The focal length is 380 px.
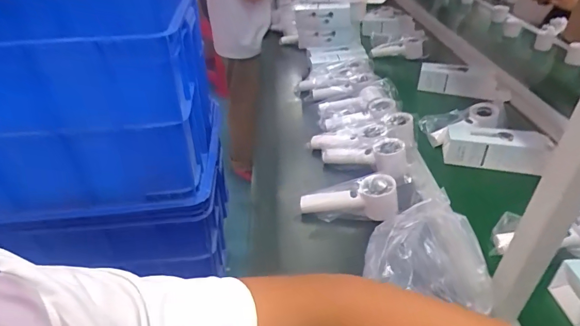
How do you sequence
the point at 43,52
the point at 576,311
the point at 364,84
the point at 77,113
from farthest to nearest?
the point at 364,84 → the point at 77,113 → the point at 43,52 → the point at 576,311

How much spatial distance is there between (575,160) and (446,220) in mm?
161

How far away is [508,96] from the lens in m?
1.05

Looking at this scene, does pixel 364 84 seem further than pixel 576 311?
Yes

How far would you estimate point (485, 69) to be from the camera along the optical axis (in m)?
1.04

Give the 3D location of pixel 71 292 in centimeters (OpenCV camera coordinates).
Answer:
(-12.2, 7.3, 21.5)

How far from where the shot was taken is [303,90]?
43.95 inches

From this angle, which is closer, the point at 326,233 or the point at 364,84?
the point at 326,233

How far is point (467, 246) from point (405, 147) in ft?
0.91

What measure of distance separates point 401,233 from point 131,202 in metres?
0.53

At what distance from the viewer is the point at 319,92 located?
105.3 centimetres

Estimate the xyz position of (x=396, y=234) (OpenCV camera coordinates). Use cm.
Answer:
(13.1, 8.9, 47.2)

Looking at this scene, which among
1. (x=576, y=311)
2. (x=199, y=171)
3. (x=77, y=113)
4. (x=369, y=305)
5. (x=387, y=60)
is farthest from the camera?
(x=387, y=60)

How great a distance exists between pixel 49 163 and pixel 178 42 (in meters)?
0.33

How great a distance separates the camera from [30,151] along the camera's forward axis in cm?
68.1

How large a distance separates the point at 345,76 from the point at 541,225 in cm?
73.1

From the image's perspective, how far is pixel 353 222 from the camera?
0.65 metres

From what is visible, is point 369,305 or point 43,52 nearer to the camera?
point 369,305

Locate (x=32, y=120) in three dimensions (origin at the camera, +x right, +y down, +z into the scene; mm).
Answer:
(-441, -72, 657)

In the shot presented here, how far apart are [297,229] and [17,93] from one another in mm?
515

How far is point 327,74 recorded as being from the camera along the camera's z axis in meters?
1.12

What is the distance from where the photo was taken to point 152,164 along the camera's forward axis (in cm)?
72.5

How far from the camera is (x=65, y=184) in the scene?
71.6cm
